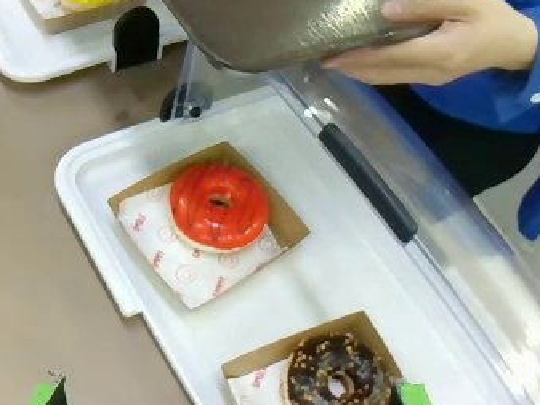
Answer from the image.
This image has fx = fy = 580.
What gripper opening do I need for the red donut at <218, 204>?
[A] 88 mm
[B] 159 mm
A
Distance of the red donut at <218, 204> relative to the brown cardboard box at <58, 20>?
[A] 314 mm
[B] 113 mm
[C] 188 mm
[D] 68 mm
A
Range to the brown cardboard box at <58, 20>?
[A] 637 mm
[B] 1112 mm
A
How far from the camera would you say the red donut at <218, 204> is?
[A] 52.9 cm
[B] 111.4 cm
A
